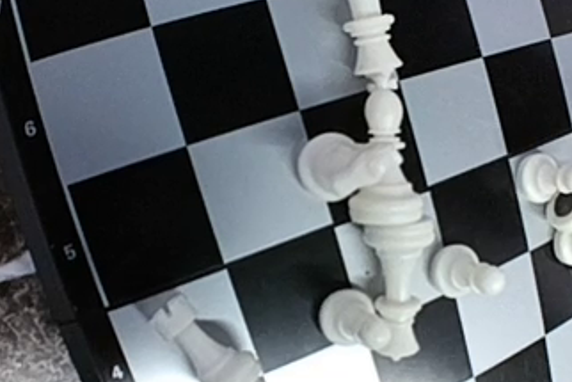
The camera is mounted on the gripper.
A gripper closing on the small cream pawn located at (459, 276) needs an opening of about 14 millimeters.
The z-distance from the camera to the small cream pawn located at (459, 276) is 170 millimeters.
